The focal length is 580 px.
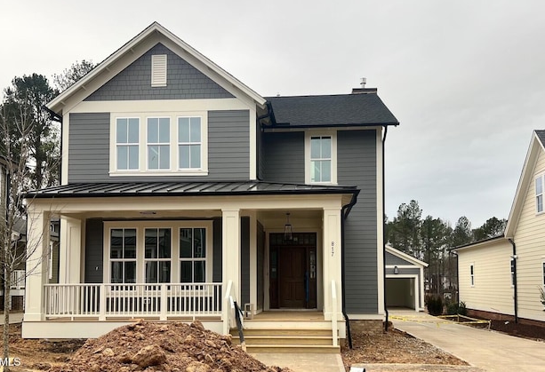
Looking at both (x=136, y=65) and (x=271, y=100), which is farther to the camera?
(x=271, y=100)

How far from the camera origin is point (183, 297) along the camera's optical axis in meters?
14.8

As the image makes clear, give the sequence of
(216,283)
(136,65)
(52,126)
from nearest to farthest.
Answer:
(216,283)
(136,65)
(52,126)

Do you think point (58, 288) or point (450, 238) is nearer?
point (58, 288)

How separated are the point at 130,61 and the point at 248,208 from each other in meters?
5.60

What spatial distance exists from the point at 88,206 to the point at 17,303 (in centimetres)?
1464

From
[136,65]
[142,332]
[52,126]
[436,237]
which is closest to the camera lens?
[142,332]

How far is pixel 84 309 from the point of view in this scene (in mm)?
14690

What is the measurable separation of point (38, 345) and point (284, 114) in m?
9.81

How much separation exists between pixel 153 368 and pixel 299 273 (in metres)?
10.4

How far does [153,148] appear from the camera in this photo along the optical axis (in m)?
15.4

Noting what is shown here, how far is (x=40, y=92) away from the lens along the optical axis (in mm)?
32288

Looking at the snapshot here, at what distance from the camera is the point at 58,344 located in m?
13.1

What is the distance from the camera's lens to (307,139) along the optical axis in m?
17.3

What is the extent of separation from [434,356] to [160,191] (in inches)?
274

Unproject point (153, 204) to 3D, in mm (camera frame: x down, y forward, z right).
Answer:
(430, 13340, -2742)

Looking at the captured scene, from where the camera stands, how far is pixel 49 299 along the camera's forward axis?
13.5 metres

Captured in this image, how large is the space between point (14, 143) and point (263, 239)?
13975 mm

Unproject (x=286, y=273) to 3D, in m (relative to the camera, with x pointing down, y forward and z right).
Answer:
(2.62, 17.25, 0.42)

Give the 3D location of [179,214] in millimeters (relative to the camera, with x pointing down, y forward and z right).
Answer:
(741, 15105, -2433)

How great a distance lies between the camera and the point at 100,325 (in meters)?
13.1

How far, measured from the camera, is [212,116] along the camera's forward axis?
1537 cm

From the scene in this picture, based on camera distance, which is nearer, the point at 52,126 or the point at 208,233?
the point at 208,233
